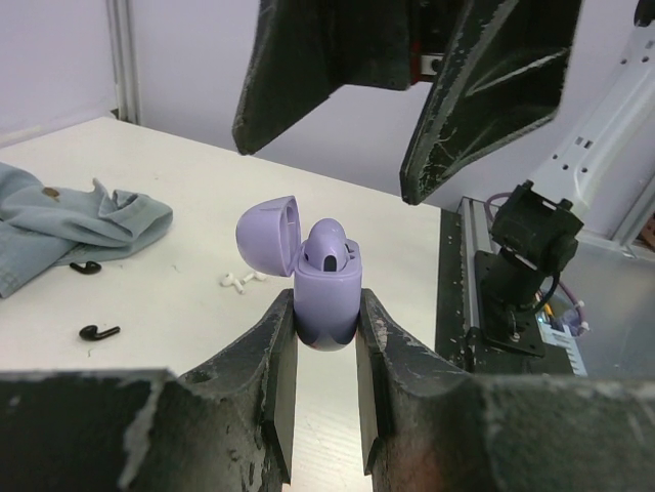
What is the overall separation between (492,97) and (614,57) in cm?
65.7

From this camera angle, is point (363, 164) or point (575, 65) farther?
point (363, 164)

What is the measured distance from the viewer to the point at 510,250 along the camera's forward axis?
0.473 metres

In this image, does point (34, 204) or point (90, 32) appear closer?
point (34, 204)

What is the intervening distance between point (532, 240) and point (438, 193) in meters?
0.379

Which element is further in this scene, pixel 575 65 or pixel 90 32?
pixel 90 32

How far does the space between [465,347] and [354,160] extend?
46.1 centimetres

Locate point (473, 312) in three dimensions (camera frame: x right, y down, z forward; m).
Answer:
(0.172, 0.082, 0.491)

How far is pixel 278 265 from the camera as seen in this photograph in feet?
0.367

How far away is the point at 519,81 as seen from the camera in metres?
0.152

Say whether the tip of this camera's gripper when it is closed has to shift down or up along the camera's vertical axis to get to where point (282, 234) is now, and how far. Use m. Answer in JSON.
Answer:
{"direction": "up", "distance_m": 0.022}

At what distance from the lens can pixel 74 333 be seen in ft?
1.182

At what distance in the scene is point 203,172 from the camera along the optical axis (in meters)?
0.677

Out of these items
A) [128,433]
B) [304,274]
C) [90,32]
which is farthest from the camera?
[90,32]

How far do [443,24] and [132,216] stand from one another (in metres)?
0.363

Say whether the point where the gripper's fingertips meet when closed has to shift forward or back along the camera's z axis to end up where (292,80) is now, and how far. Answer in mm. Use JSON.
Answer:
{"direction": "forward", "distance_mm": 27}

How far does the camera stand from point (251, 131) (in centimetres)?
16.6

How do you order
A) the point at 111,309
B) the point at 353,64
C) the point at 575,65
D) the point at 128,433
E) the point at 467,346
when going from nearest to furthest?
the point at 128,433 < the point at 353,64 < the point at 111,309 < the point at 467,346 < the point at 575,65

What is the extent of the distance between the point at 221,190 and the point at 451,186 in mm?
439

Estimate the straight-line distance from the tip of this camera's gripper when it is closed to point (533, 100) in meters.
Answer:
0.110

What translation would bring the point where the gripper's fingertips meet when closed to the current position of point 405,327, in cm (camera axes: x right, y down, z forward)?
(8.4, 7.4, 30.2)

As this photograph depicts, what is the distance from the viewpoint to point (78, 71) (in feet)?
2.371

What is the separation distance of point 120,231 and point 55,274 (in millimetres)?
79

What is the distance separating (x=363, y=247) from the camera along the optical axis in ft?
1.885

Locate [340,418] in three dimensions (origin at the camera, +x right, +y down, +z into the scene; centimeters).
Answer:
(0.6, 14.8, 34.1)

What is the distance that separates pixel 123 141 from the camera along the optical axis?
72.0 cm

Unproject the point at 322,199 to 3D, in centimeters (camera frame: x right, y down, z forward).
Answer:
(-1.8, -7.7, 67.3)
